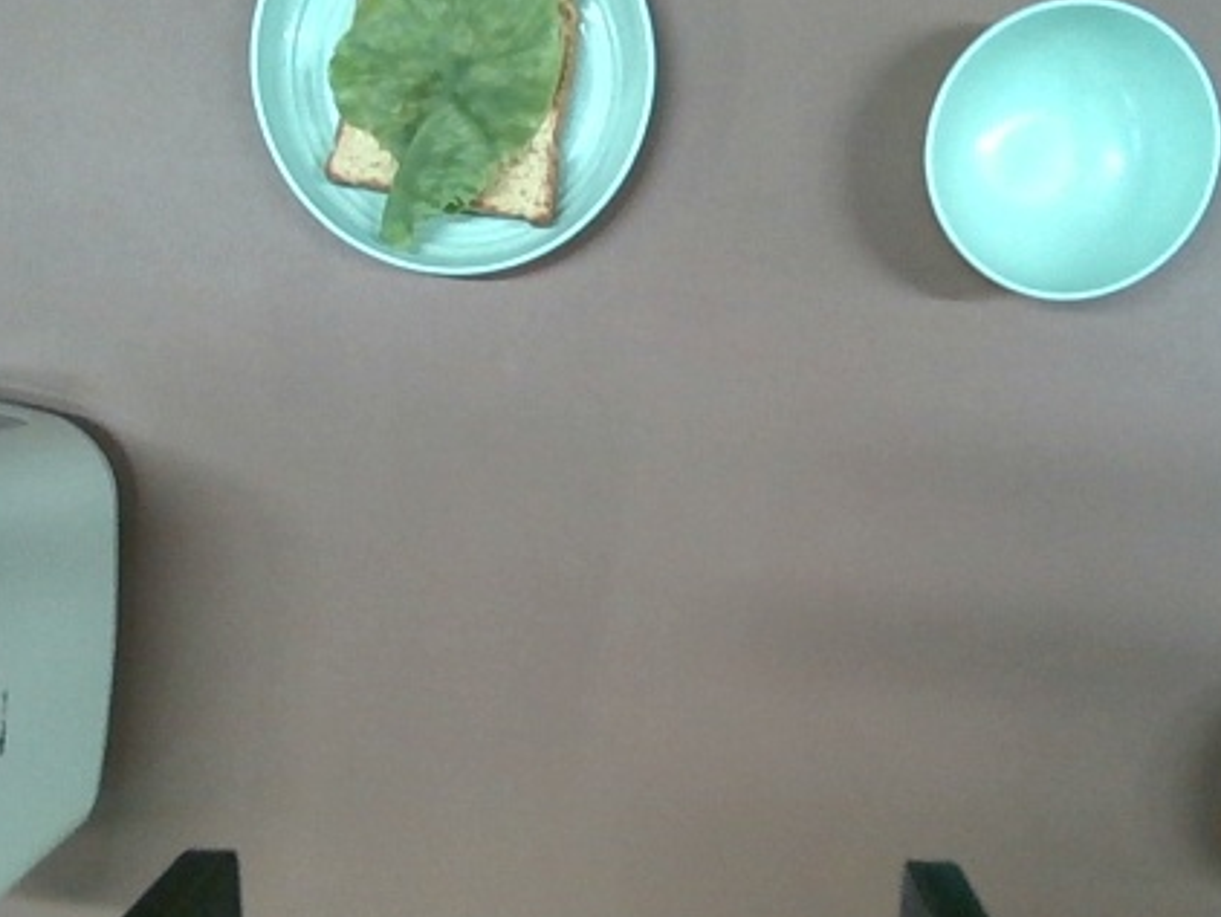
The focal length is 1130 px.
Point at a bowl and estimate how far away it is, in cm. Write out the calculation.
Location: (1074, 140)
Endpoints: (927, 148), (1219, 148)
Size in pixels = 1219 - 927 = 292 px
Physical size ≈ 13.4 cm
Depth = focal length × physical size / size in pixels = 1130 × 13.4 / 292 = 51.9 cm
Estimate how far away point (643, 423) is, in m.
0.599
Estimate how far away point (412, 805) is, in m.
0.644
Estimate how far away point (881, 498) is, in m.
0.601
